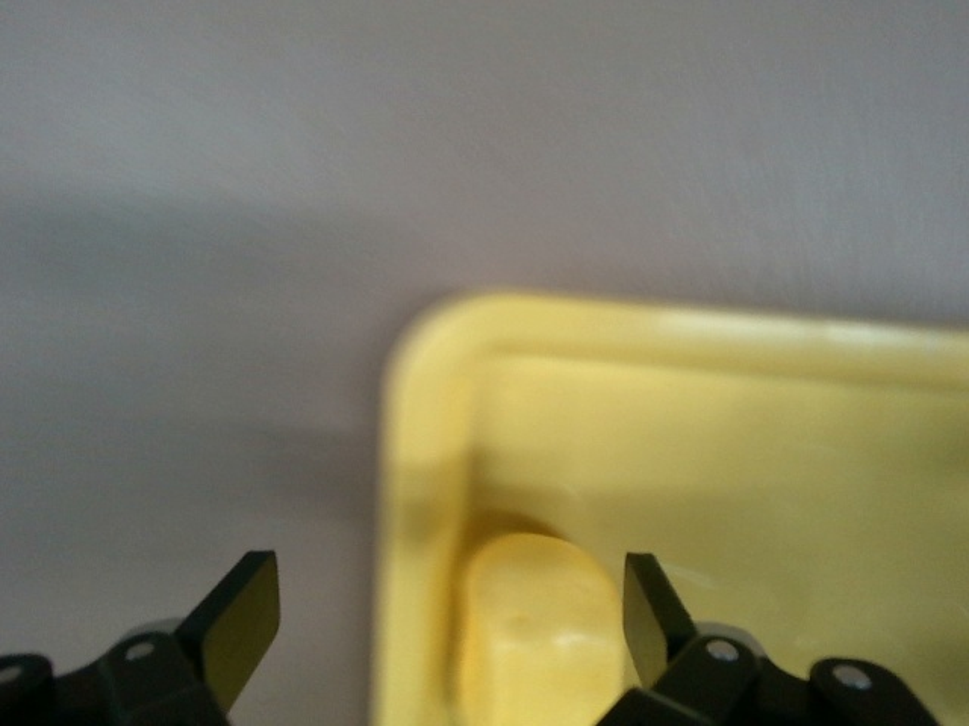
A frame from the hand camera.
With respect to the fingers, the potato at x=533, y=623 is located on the right.
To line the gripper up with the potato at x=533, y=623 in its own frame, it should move 3 cm right and 3 cm down.
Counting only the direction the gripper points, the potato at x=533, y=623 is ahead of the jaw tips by 4 cm.
